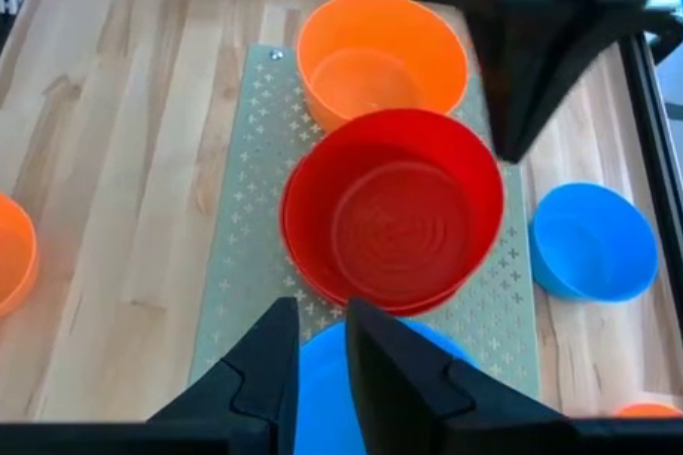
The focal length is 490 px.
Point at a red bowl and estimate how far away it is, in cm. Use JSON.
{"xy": [393, 197], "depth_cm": 32.5}
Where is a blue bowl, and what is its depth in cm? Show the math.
Position in the image: (594, 250)
Edges: (594, 185), (594, 299)
Apparent span = 299 - 185 = 114 px
Physical span ≈ 11.2 cm
Depth = focal length × physical span / apparent span = 490 × 11.2 / 114 = 48.1 cm
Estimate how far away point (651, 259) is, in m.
0.45
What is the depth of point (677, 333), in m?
0.47
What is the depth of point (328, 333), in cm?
25.0
